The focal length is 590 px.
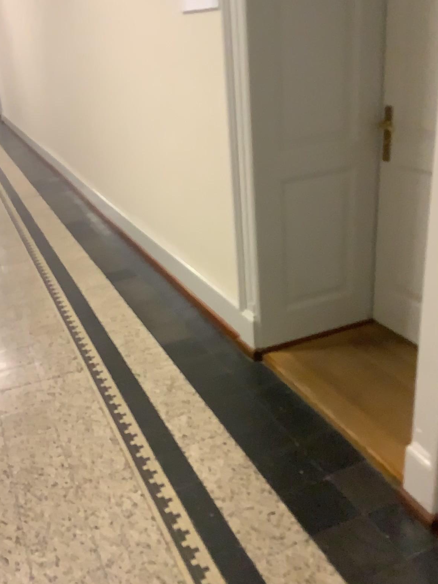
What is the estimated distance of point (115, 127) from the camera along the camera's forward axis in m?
4.43

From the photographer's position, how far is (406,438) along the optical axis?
215cm

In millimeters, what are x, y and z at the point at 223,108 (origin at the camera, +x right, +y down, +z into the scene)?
(19, -829, 2684)

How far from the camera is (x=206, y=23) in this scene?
266 cm

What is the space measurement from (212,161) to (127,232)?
2.10 m

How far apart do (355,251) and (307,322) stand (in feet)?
1.32

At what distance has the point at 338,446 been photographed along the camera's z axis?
2199 mm

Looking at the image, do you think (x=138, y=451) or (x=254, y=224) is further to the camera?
(x=254, y=224)

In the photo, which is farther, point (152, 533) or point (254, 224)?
point (254, 224)

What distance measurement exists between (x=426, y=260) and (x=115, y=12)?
3046 mm

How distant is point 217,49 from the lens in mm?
2627

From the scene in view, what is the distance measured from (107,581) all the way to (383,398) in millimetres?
1259

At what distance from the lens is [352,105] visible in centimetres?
252

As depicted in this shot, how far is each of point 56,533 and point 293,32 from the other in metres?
1.98

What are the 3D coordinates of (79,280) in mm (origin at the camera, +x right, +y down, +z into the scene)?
(-919, -78, 3916)

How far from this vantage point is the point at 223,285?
3096mm

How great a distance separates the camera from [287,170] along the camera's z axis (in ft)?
8.15

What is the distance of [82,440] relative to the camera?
7.64 feet

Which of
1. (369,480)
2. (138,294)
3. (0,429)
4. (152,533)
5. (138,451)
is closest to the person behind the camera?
(152,533)

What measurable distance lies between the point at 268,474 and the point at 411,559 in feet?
1.80

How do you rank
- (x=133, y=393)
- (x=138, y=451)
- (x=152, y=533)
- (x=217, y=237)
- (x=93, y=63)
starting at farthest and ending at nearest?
(x=93, y=63) → (x=217, y=237) → (x=133, y=393) → (x=138, y=451) → (x=152, y=533)

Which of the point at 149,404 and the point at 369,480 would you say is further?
the point at 149,404

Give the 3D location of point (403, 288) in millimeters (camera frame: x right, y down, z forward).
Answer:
(860, -16, 2773)
